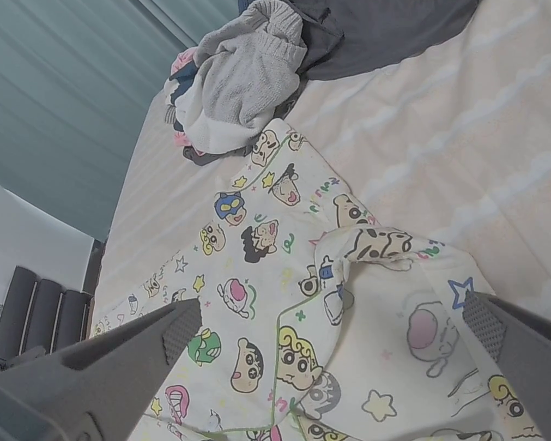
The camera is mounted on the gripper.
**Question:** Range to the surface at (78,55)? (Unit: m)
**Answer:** 1.198

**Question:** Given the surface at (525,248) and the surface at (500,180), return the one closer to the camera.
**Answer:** surface at (525,248)

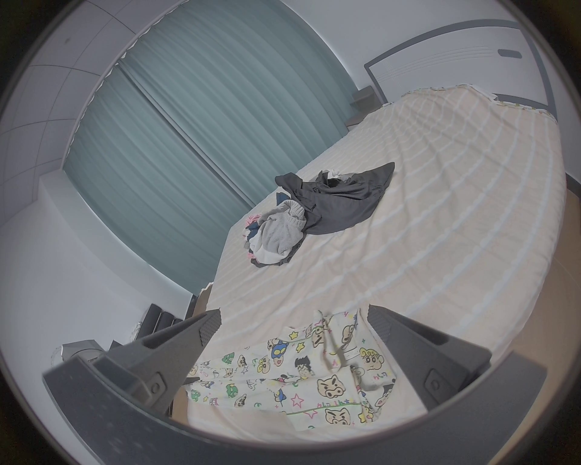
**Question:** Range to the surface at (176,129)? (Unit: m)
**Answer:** 1.126

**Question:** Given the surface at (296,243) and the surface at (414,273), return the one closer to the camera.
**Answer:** surface at (414,273)

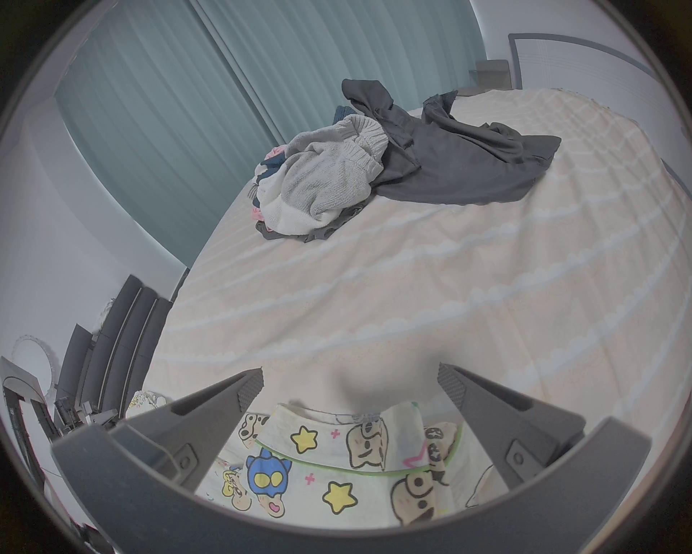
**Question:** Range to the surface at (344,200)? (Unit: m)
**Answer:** 0.274

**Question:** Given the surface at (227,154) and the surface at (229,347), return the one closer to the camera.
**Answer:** surface at (229,347)

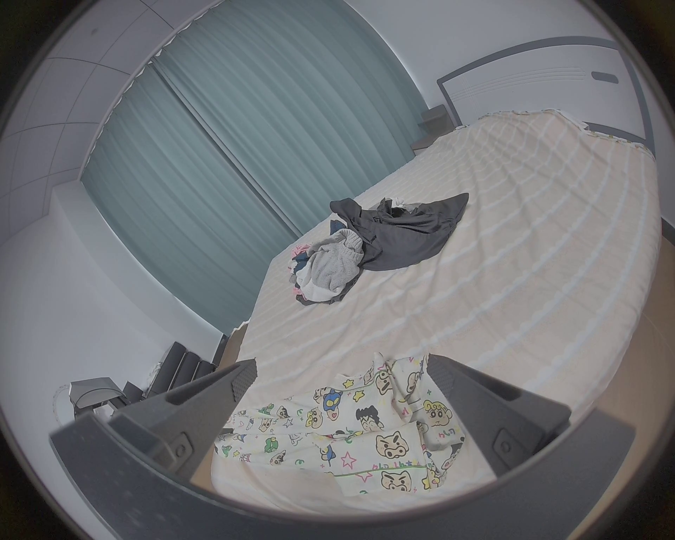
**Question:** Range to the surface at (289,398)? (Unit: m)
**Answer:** 0.369

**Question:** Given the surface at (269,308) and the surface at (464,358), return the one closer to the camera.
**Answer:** surface at (464,358)

